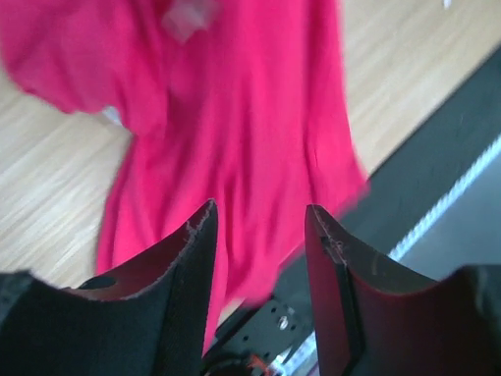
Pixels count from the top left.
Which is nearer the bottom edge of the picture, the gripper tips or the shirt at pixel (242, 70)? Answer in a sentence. The gripper tips are closer to the bottom edge than the shirt at pixel (242, 70).
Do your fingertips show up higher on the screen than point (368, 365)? Yes.
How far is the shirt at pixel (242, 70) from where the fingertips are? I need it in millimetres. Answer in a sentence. The straight-line distance between the gripper tips and the shirt at pixel (242, 70) is 178 mm.
